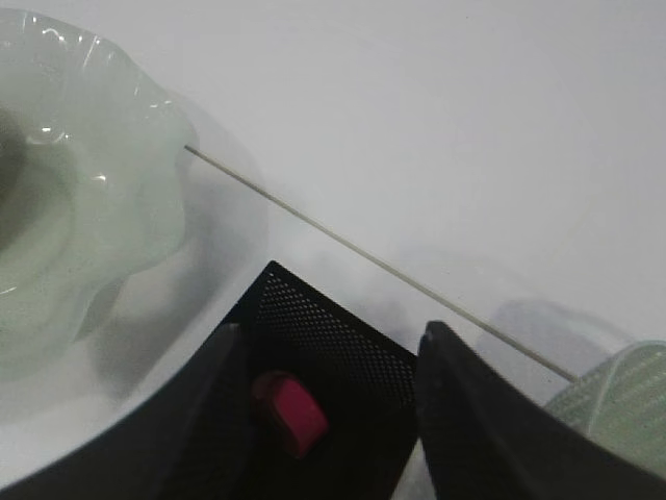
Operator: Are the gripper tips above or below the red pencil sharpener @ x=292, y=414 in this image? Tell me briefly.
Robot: The gripper tips appear above the red pencil sharpener @ x=292, y=414 in the image.
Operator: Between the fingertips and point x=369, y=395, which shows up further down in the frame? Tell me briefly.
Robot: In the frame, point x=369, y=395 appears further down.
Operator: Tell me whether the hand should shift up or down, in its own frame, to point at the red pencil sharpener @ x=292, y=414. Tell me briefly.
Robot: It's down.
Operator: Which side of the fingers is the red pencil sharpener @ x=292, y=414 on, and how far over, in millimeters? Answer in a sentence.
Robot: For the fingers to line up with the red pencil sharpener @ x=292, y=414, the hand should shift 15mm to the left.
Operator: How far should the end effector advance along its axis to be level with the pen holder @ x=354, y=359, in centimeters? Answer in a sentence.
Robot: Projected onto the approach axis, the distance from the fingertips to the pen holder @ x=354, y=359 comes to 5.1cm.
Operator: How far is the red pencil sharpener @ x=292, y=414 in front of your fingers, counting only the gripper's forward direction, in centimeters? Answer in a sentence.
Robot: The axial distance from the jaws to the red pencil sharpener @ x=292, y=414 is 6.5cm.
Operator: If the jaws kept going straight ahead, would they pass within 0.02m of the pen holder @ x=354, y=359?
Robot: no
